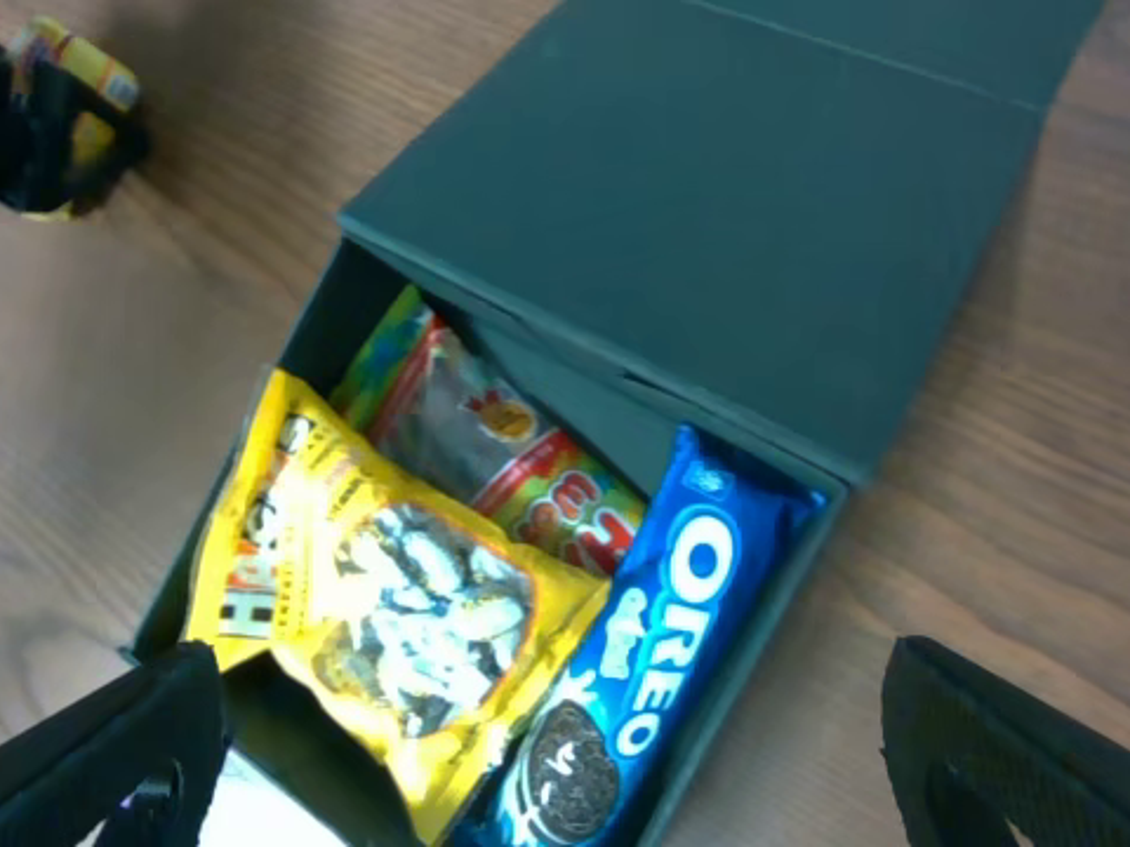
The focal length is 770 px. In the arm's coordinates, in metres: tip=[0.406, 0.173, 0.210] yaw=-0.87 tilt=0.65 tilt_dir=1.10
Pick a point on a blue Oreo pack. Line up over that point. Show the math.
Blue Oreo pack: pixel (728, 509)
Where the gripper would land: (687, 603)
Gap right in the image: about 0.015 m
Gap up in the image: about 0.032 m
Image right, in the arm's axes = (cos(yaw), sin(yaw)) = (cos(-0.87), sin(-0.87)) = (0.645, -0.764)
Image up, in the arm's axes = (-sin(yaw), cos(yaw)) = (0.764, 0.645)
Move = gap right * image right + gap up * image up = 0.015 * (0.645, -0.764) + 0.032 * (0.764, 0.645) = (0.034, 0.009) m
Target = tip + move = (0.406, 0.173) + (0.034, 0.009) = (0.440, 0.182) m
Length of the move = sqrt(0.034^2 + 0.009^2) = 0.035 m
Lined up to begin with (within 0.02 m)? 0.035 >= 0.02, so no
